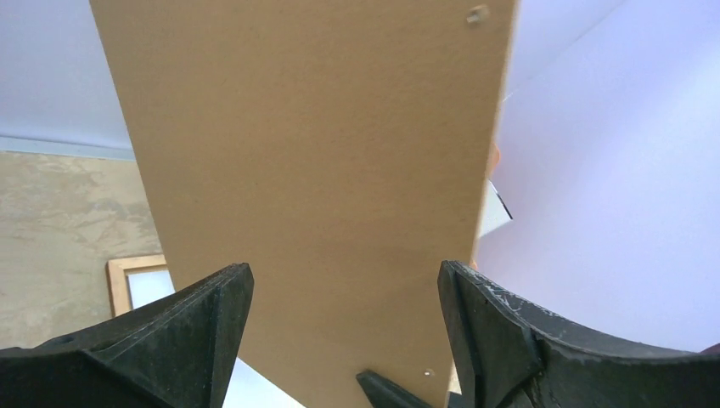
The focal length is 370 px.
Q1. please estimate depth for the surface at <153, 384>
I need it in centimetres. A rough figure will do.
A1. 8

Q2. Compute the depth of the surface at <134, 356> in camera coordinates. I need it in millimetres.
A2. 72

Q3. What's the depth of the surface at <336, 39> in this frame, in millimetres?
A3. 152

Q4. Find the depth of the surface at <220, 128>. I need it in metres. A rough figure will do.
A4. 0.22

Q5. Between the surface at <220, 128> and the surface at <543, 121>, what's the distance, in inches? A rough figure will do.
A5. 30

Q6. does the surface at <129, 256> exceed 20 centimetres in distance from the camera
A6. yes

